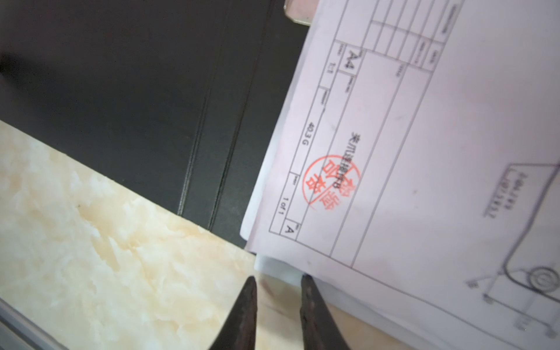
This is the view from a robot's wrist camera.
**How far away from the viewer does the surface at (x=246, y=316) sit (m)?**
0.068 metres

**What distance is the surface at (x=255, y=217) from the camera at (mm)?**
98 millimetres

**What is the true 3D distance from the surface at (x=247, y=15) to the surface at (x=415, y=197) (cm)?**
10.6 centimetres

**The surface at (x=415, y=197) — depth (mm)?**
80 millimetres

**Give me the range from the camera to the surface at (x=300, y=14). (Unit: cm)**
8.5 centimetres

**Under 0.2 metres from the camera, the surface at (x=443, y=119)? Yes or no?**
Yes

